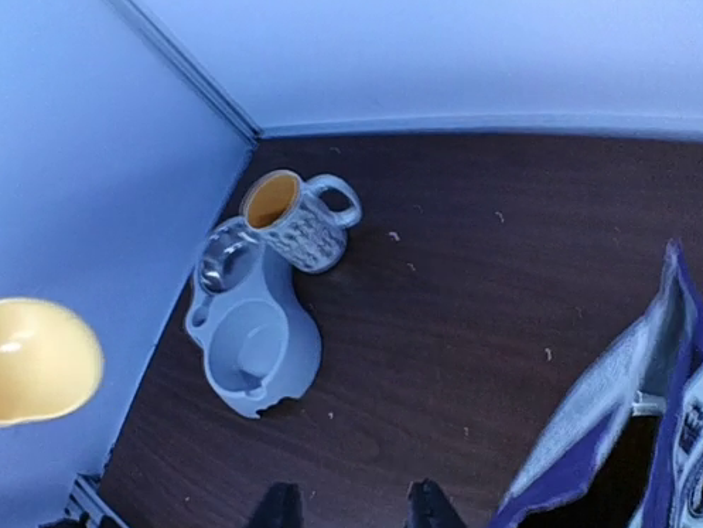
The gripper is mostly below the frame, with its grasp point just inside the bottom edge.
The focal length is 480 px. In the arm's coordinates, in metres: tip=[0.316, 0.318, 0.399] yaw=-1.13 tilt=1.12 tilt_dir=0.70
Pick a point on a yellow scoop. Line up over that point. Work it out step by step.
Yellow scoop: at (10, 361)
Spot straight below the gripper: (552, 524)
Offset right in the picture ≈ -0.151 m
Offset up in the picture ≈ 0.048 m
Picture right, in the arm's axes = (cos(yaw), sin(yaw)) = (cos(-1.13), sin(-1.13)) = (0.427, -0.904)
Picture up, in the arm's axes = (-sin(yaw), cos(yaw)) = (0.904, 0.427)
Move = offset right × picture right + offset up × picture up = -0.151 × (0.427, -0.904) + 0.048 × (0.904, 0.427) = (-0.021, 0.157) m
Target = tip + move = (0.316, 0.318) + (-0.021, 0.157) = (0.295, 0.475) m
Length of the move = √((-0.021)² + 0.157²) = 0.158 m
Lined up to begin with (within 0.02 m)? 0.158 ≥ 0.02, so no
